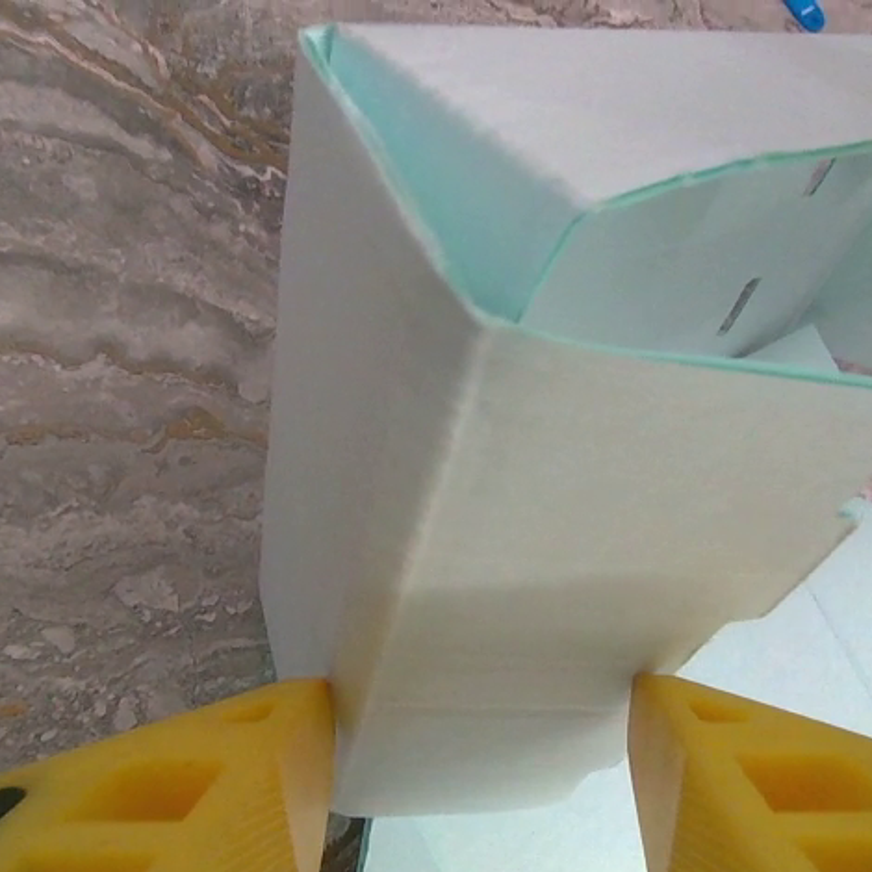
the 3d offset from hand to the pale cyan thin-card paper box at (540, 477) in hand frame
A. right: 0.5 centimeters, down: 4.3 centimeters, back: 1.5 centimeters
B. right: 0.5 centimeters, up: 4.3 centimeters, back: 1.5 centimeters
B
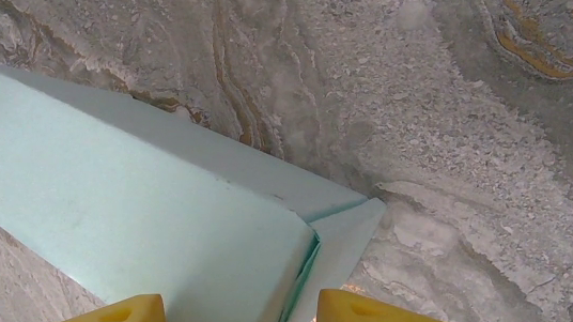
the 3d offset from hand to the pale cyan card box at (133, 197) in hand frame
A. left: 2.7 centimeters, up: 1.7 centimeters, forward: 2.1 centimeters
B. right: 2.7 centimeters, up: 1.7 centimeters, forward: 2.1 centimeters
A
